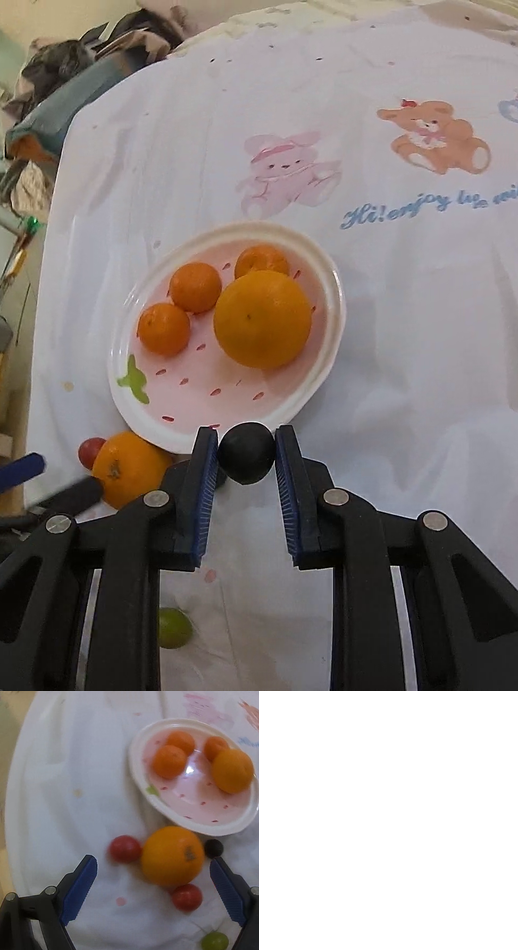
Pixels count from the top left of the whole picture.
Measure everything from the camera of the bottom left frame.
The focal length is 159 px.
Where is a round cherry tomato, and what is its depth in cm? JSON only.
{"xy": [125, 849], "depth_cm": 14.8}
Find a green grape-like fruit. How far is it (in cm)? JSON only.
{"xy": [214, 943], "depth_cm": 11.9}
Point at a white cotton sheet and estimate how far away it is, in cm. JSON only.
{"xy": [69, 778], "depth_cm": 16.1}
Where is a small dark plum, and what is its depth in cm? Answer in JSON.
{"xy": [214, 847], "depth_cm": 17.7}
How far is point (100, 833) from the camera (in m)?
0.162
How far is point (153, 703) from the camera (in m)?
0.251
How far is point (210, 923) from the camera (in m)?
0.144
